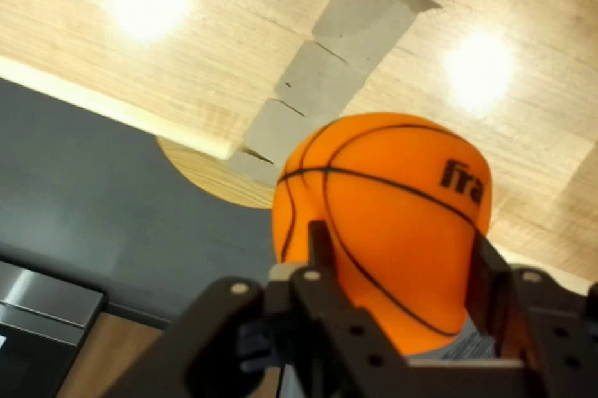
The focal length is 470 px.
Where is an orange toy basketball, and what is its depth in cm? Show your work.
Location: (386, 176)
Endpoints: (299, 145), (467, 272)
Size in pixels = sqrt((467 - 299)^2 + (272 - 145)^2) = 211 px
Physical size: about 7.1 cm
Depth = focal length * physical size / size in pixels = 470 * 7.1 / 211 = 15.8 cm
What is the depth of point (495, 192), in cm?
33.5
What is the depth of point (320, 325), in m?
0.10
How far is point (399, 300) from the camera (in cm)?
14.8
